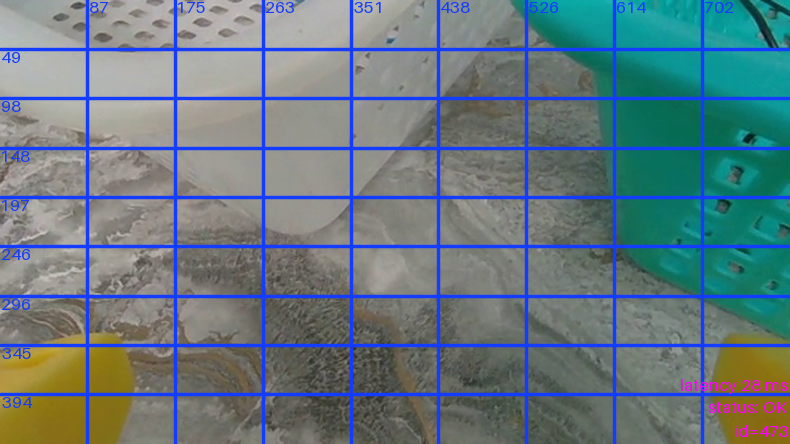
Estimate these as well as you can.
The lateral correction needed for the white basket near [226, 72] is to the left.
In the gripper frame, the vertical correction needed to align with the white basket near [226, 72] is 46 mm up.
